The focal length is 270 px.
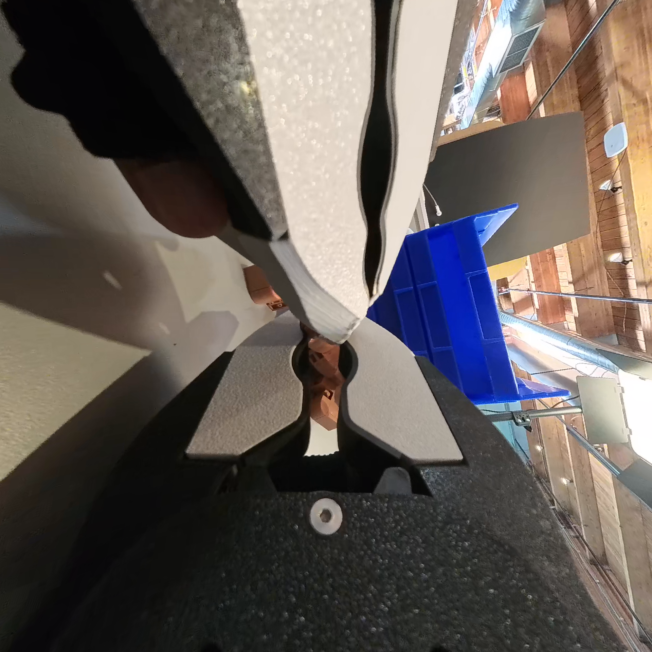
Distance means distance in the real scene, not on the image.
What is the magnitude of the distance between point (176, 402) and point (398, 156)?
0.087 metres

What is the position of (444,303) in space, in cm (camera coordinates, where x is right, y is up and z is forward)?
(13.5, 2.5, 31.2)

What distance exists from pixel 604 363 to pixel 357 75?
4050 mm

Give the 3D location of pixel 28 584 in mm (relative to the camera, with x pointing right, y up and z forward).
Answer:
(-68, -59, 62)

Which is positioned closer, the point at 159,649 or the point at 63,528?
the point at 159,649

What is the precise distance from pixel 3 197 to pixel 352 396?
0.108 m

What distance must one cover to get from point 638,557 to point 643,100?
19.802ft

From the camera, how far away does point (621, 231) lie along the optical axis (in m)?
3.320

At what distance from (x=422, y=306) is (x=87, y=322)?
294 millimetres

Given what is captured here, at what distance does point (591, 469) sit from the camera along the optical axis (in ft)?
15.760

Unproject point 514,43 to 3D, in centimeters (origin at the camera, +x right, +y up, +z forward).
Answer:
(219.7, 329.1, 319.2)

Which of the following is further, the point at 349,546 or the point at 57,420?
the point at 57,420

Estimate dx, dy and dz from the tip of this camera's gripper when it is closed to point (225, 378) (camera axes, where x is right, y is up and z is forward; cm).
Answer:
(-3.0, -2.5, -6.1)

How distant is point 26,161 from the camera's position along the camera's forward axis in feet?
0.258

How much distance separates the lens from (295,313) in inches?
3.20

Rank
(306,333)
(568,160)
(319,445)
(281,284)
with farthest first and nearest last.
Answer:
(568,160), (319,445), (306,333), (281,284)

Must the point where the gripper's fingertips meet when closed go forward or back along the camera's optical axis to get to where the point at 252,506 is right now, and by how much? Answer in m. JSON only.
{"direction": "back", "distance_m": 0.094}

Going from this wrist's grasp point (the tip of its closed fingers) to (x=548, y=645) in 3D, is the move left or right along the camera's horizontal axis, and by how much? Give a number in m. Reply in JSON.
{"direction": "right", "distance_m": 0.031}

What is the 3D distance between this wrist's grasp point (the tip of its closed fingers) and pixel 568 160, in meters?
0.851

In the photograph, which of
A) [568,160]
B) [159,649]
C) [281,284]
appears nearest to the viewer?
[159,649]

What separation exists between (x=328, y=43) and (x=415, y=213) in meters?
0.658

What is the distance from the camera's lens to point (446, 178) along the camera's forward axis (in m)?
0.608

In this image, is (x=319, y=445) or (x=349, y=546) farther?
(x=319, y=445)

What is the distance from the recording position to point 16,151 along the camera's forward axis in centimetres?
7.7

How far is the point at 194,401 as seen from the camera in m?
0.076

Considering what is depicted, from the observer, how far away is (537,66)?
141.59 inches

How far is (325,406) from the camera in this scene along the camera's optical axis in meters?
0.206
